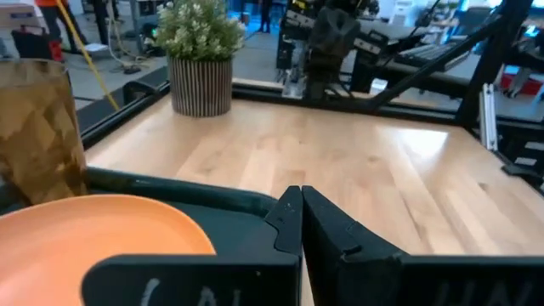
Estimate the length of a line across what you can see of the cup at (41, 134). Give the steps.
True size: about 14.0 cm
Edge pixels: (39, 60), (44, 202)
Size in pixels = sqrt((44 - 39)^2 + (202 - 60)^2) = 142 px
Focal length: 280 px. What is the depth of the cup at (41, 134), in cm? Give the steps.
Depth = focal length * true size / size in pixels = 280 * 14.0 / 142 = 27.6 cm
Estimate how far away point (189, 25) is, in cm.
47.5
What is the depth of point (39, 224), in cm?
26.2
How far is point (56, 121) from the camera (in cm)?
24.9
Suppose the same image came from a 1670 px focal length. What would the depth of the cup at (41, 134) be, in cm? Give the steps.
Depth = focal length * true size / size in pixels = 1670 * 14.0 / 142 = 164.6 cm
